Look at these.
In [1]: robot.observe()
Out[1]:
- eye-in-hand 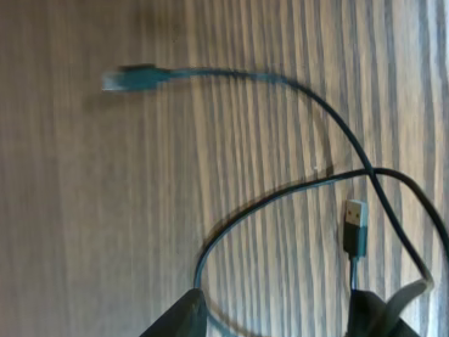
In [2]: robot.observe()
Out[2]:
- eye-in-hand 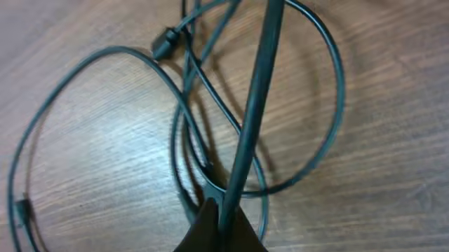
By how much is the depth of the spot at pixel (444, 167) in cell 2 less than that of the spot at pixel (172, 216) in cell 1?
129 mm

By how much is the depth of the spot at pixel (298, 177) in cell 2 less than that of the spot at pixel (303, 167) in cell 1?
93 mm

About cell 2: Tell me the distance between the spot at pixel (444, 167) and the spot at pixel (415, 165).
10 mm

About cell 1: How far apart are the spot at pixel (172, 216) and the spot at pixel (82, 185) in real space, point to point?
52 mm

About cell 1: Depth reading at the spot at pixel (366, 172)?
206 mm

